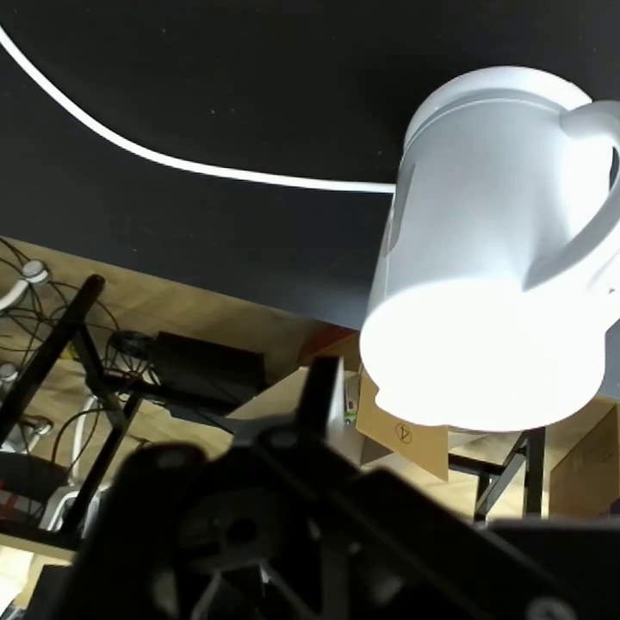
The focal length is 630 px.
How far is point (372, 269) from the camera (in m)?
0.545
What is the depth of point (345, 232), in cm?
51.7
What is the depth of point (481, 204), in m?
0.301
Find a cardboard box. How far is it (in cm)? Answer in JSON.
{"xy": [597, 479], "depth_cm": 180.7}
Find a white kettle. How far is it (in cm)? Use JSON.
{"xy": [528, 248], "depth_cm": 28.0}
